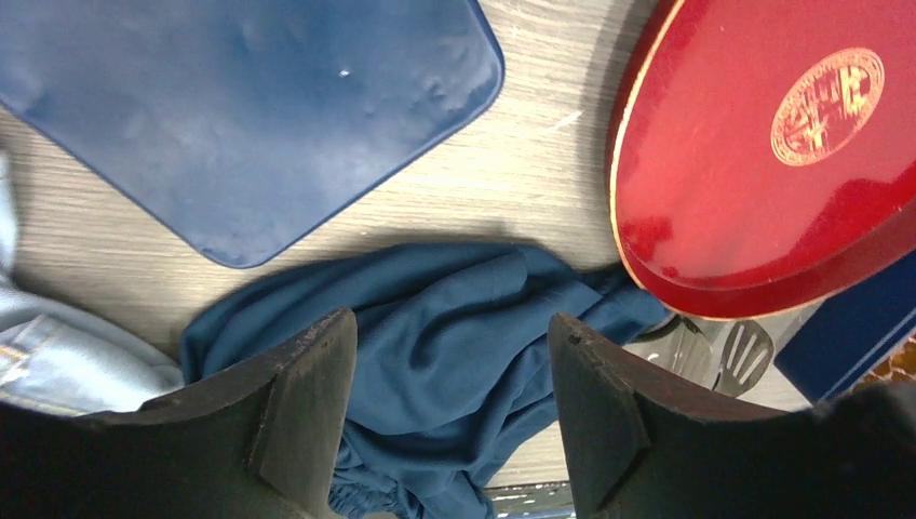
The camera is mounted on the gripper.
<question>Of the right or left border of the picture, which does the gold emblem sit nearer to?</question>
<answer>right</answer>
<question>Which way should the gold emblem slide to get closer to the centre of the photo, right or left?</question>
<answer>left</answer>
